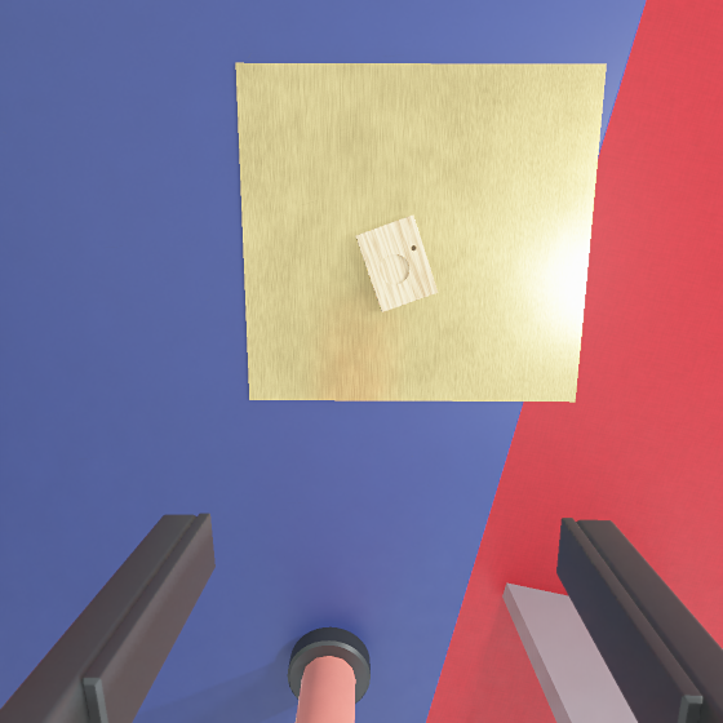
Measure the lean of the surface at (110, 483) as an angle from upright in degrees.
90
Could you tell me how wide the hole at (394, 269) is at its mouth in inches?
1.1
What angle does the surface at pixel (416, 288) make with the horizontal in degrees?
0
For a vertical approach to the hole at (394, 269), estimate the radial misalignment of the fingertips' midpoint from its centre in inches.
2.5
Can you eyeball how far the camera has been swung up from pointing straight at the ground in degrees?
11
